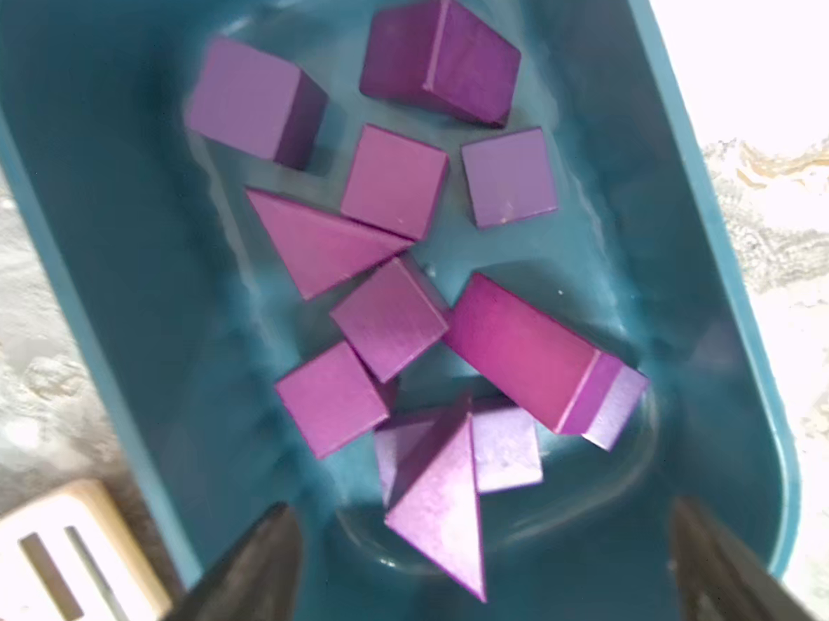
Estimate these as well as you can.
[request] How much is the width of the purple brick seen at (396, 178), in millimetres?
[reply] 29 millimetres
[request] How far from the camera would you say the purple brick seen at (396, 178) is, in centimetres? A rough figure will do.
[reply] 15 centimetres
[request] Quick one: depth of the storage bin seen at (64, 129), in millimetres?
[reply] 128 millimetres
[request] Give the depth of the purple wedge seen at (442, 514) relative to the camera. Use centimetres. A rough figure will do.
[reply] 14 centimetres
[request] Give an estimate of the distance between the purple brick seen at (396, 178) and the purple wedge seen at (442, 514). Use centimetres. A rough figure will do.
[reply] 10 centimetres
